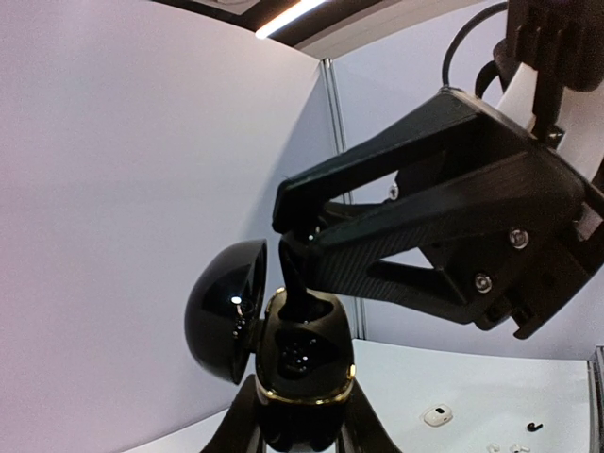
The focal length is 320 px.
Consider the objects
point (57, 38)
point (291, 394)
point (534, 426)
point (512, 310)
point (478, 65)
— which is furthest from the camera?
point (478, 65)

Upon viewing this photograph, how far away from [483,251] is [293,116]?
2.778 feet

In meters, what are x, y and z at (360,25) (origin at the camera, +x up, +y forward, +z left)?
(1.603, 2.272, -0.505)

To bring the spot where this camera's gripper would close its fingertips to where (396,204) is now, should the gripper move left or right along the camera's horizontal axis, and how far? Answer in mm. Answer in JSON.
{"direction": "right", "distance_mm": 24}

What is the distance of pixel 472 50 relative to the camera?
689mm

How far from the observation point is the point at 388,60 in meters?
0.866

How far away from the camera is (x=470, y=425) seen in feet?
1.454

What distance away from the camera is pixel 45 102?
16.40 inches

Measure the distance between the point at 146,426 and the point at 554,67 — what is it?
732mm

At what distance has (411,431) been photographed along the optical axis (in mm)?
472

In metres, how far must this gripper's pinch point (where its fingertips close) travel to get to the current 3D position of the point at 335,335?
0.030

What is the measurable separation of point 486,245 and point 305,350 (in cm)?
6.6

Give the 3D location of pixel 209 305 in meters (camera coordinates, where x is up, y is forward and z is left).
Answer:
(-0.021, 0.076, 0.023)

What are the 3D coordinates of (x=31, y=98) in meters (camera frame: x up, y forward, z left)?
(0.214, 0.396, 0.467)

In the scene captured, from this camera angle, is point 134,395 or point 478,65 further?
point 478,65

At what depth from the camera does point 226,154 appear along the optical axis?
0.704 meters

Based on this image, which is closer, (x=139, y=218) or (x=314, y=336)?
(x=314, y=336)

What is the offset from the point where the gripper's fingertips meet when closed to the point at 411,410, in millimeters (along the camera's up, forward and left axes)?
(-324, 446, -224)

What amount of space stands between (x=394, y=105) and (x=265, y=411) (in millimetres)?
943

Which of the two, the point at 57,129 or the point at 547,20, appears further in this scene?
the point at 57,129

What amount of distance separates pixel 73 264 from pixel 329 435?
21.80 inches

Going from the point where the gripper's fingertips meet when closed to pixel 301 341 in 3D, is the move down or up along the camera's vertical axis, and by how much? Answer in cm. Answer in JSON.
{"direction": "up", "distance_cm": 2.4}

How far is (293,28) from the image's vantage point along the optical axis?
258.2 centimetres

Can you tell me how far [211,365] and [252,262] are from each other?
0.097 ft

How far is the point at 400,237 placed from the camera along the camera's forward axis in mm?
75

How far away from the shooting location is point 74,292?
447mm

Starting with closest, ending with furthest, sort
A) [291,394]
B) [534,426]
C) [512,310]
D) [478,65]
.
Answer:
[291,394], [512,310], [534,426], [478,65]
